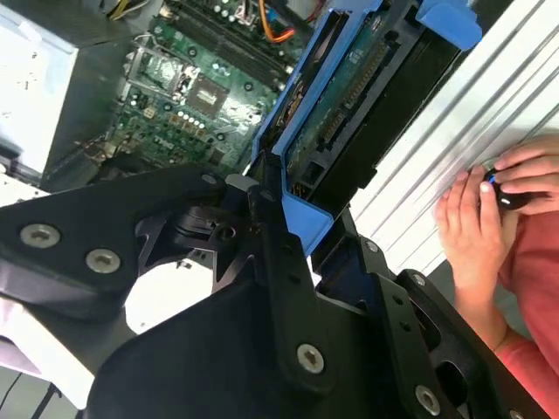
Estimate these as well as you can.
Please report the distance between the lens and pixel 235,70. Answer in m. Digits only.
0.410

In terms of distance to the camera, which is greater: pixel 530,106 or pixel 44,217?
pixel 530,106

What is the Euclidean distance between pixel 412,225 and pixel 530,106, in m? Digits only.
0.221

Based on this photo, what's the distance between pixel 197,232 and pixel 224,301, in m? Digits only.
0.035

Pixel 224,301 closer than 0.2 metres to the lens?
yep

